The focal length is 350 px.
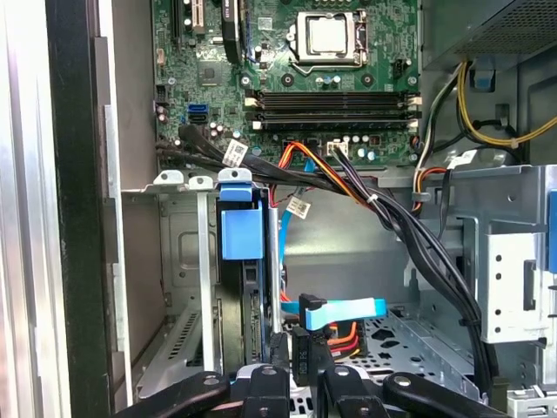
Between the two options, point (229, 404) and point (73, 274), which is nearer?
point (229, 404)

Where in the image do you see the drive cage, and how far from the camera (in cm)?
(178, 252), 33.2 cm

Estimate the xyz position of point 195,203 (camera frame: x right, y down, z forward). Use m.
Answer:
(-0.080, -0.009, 0.331)

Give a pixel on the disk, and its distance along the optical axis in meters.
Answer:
(244,279), 0.188 meters

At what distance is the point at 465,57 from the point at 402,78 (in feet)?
0.18

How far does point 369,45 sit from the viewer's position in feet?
1.05

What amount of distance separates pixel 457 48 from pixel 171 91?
0.25 m

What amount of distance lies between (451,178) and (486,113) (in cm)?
12.5

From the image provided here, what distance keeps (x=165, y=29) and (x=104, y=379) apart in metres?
0.29

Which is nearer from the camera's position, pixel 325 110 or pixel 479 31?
pixel 479 31

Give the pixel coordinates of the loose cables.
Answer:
(348, 310)

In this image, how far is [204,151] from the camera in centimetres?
26.1

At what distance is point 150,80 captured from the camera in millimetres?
301

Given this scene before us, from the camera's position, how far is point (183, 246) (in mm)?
333

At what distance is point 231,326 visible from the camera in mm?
189

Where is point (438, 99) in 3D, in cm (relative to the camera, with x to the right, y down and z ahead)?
(15.1, -10.7, 32.4)

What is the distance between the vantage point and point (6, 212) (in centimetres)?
32.1

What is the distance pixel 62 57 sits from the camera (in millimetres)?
154

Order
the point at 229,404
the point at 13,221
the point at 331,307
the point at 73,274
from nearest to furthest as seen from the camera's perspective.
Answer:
the point at 229,404
the point at 73,274
the point at 331,307
the point at 13,221

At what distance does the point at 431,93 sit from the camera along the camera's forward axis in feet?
1.11
